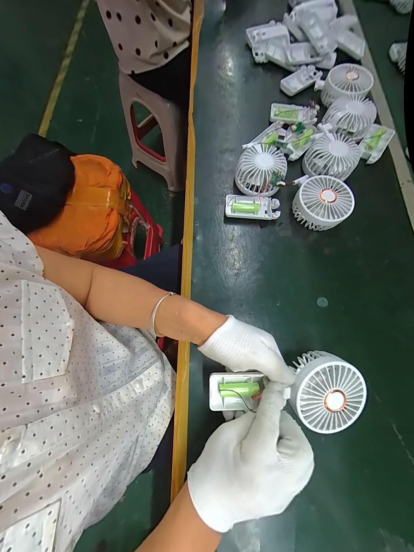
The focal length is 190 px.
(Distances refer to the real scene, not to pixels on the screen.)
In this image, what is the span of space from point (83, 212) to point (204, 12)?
64.4 cm

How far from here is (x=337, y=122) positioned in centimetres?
35.8

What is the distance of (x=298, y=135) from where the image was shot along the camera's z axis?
38.0 cm

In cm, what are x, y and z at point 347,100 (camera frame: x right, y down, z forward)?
(26.7, -33.3, 36.1)

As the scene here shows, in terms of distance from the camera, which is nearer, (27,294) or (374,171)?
(27,294)

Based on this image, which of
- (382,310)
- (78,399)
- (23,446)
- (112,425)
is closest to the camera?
(23,446)

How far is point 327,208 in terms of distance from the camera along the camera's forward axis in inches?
11.96

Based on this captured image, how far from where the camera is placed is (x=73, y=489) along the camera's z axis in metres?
0.169

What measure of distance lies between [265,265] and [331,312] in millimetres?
126

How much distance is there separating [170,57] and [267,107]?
528mm

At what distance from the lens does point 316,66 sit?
437 millimetres

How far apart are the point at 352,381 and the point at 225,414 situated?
0.157m

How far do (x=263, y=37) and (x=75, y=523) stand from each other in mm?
902

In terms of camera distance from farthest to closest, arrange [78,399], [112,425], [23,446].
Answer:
[112,425]
[78,399]
[23,446]

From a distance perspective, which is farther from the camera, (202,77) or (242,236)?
(202,77)

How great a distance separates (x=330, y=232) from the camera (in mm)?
337

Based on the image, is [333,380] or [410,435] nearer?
[333,380]

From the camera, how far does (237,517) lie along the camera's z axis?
0.177 metres

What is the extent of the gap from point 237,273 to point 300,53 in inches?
20.85

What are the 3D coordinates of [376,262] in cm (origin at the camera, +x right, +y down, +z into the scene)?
(28.1, -2.2, 31.4)

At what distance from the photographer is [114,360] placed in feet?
0.956

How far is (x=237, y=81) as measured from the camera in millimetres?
456

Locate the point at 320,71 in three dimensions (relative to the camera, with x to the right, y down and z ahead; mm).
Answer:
(258, -464, 430)
